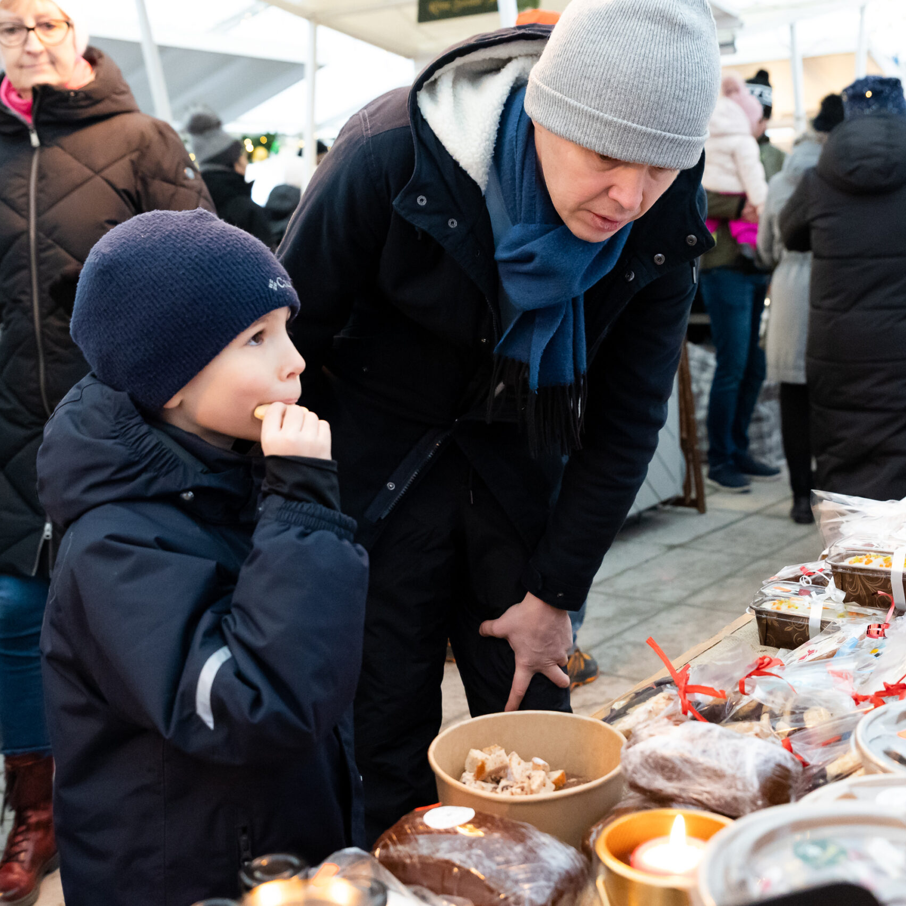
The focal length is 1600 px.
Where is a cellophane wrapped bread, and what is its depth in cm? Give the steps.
Position in the image: (709, 768)
Opposite edges: (622, 753), (797, 780)
Apparent span = √((797 - 622)² + (780 - 753)²) = 177 px
Physical span ≈ 16.1 cm
Distance = focal length · physical span / apparent span = 1600 · 16.1 / 177 = 145.5 cm
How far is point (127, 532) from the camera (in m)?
1.529
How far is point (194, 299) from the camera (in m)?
1.591
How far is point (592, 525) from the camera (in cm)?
205.9
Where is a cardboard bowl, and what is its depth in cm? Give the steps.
Position in the image: (544, 743)
Opposite edges: (428, 753), (622, 780)
Apparent span = √((622 - 428)² + (780 - 753)²) = 196 px
Physical span ≈ 19.1 cm
Distance = focal length · physical span / apparent span = 1600 · 19.1 / 196 = 155.9 cm
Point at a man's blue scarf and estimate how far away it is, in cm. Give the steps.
Position in the image: (543, 290)
Opposite edges: (521, 86), (562, 450)
Apparent span = √((562 - 521)² + (450 - 86)²) = 366 px
Physical span ≈ 43.3 cm
Distance = focal length · physical span / apparent span = 1600 · 43.3 / 366 = 189.3 cm
